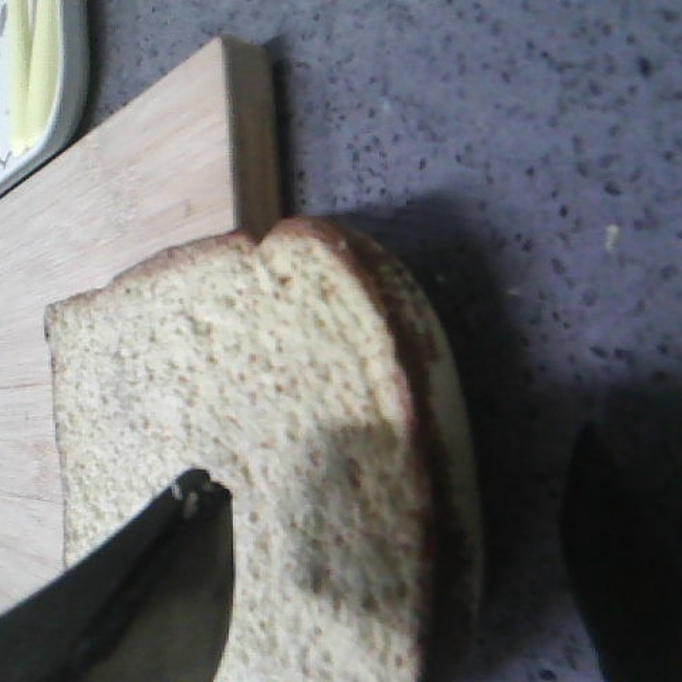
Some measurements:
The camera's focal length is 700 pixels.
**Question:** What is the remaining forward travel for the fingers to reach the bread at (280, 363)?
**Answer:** ~36 millimeters

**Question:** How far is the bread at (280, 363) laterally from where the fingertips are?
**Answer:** left by 24 millimeters

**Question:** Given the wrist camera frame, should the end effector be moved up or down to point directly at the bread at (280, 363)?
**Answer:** up

